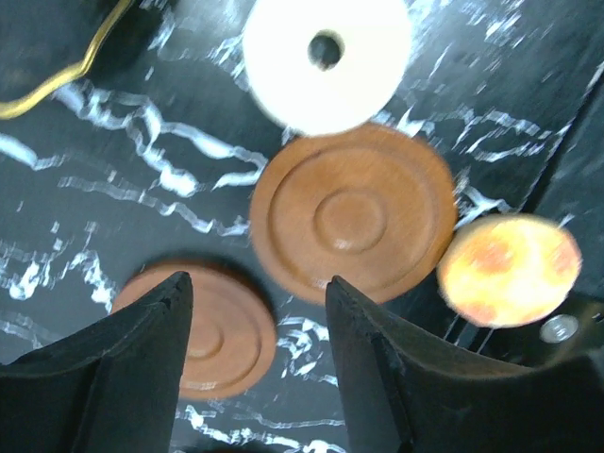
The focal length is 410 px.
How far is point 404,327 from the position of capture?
0.317 ft

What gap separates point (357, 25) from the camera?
0.543 feet

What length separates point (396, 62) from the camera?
17.2cm

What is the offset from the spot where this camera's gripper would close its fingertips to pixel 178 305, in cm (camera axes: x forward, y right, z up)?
(-2.4, -2.2, -0.5)

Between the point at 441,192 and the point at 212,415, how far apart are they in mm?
232

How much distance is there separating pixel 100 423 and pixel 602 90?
0.246 meters

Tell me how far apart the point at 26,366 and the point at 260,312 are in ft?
0.634

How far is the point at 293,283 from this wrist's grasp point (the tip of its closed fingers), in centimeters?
9.4

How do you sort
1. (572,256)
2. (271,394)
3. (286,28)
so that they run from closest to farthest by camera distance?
1. (286,28)
2. (572,256)
3. (271,394)

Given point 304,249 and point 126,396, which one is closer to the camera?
point 126,396

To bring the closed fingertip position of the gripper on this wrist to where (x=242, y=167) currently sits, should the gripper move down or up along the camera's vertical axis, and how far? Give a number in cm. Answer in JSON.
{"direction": "up", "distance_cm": 5.1}

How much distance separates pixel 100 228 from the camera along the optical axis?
23.4cm

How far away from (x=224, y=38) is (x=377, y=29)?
0.072 m

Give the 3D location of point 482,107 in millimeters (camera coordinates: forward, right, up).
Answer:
(208, 88, 58)

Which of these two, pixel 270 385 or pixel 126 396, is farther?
pixel 270 385

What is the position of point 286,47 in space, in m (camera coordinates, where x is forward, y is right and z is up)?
(0.168, -0.007, 0.074)

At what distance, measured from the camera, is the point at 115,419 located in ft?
0.233

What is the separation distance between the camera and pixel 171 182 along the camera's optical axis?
8.76 inches

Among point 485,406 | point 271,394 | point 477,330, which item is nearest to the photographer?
point 485,406

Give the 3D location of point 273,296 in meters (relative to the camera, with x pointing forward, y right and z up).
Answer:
(0.257, -0.019, -0.044)

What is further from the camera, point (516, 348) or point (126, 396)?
point (516, 348)

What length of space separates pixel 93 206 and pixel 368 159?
15.7 cm

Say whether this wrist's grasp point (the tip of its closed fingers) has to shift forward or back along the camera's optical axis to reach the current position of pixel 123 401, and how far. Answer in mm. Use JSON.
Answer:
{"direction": "back", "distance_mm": 73}

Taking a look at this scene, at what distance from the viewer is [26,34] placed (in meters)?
0.167

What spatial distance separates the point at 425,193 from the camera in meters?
0.217

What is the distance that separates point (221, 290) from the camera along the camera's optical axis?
0.799 feet

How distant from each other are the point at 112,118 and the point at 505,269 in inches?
8.38
